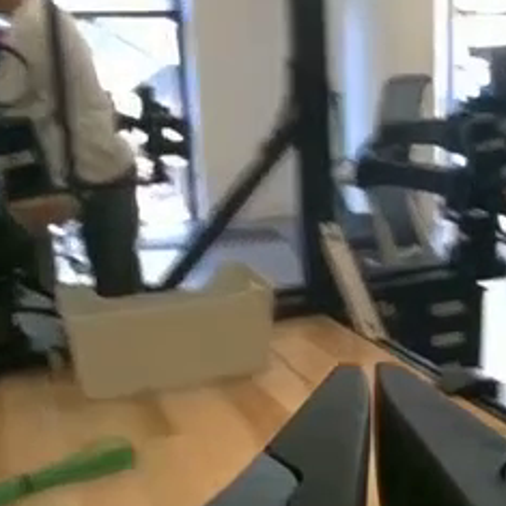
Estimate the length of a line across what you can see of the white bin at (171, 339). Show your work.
Real size ≈ 18.3 cm
Opposite edges: (70, 344), (273, 317)
Size in the image = √((273 - 70)² + (344 - 317)²) = 205 px
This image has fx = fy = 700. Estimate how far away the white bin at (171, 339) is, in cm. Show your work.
Depth = focal length × real size / size in the image = 700 × 18.3 / 205 = 62.5 cm
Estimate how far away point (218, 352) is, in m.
0.653
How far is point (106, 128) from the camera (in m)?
2.018
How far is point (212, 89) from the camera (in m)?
3.855
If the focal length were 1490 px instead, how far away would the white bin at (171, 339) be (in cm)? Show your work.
Depth = focal length × real size / size in the image = 1490 × 18.3 / 205 = 133.0 cm
